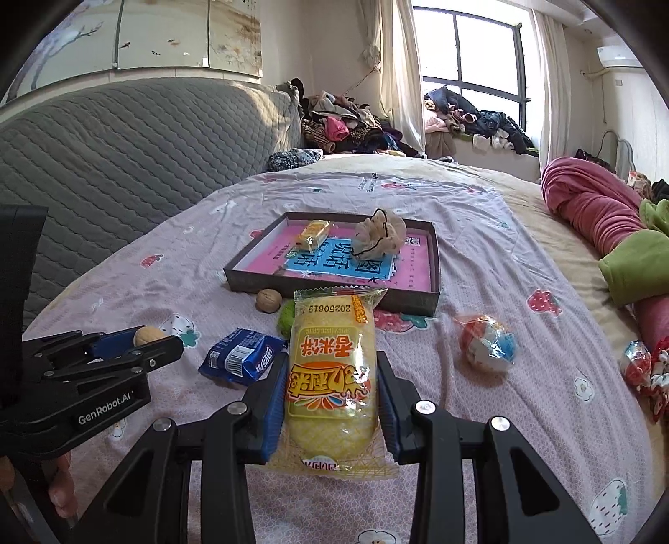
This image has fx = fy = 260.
The estimated depth of the surface at column 348, row 441 from the camera is 3.2 inches.
The direct distance between the surface at column 348, row 441 and the surface at column 306, row 193 works out to 27.7 inches.
The camera's distance to the surface at column 447, row 237 comes out to 17.9 inches.
In the depth comparison of the surface at column 244, row 131 and the surface at column 443, row 167, the closer one is the surface at column 244, row 131.
